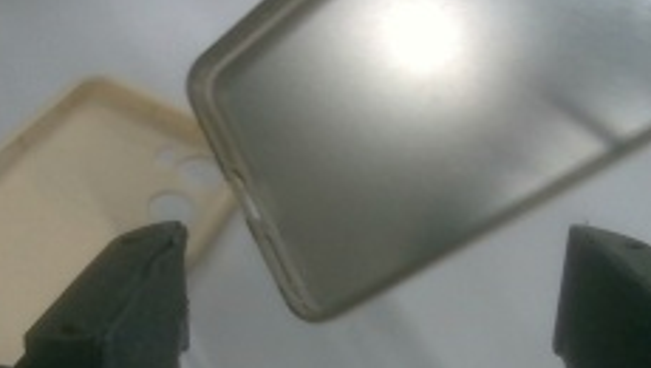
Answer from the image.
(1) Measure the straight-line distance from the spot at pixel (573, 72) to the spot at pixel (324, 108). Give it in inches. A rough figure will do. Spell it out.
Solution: Two inches.
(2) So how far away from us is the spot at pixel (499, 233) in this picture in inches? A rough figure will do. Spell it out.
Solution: Ten inches.
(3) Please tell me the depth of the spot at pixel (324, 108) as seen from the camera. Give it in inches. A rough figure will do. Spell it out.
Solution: Six inches.
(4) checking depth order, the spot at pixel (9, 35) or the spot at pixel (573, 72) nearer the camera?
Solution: The spot at pixel (573, 72).
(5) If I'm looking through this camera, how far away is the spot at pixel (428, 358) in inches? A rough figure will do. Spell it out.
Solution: Eight inches.
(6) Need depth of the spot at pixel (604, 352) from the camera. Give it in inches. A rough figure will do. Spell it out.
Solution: Three inches.
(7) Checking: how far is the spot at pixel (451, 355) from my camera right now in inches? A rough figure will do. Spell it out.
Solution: Eight inches.
